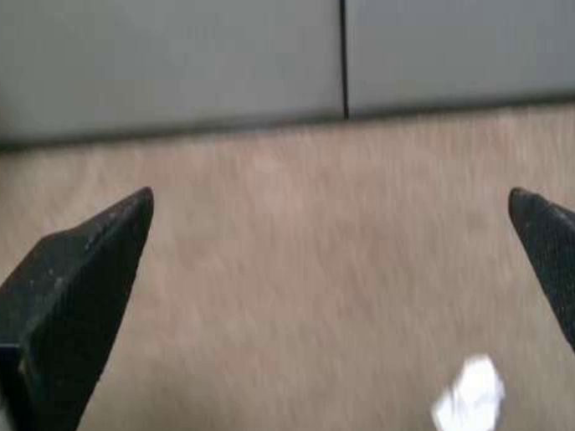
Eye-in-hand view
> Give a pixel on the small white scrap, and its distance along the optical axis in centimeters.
[470, 406], 31 centimetres
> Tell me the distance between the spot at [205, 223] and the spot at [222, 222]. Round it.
Approximately 2 centimetres.
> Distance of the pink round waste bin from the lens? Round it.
No pink round waste bin in this image.
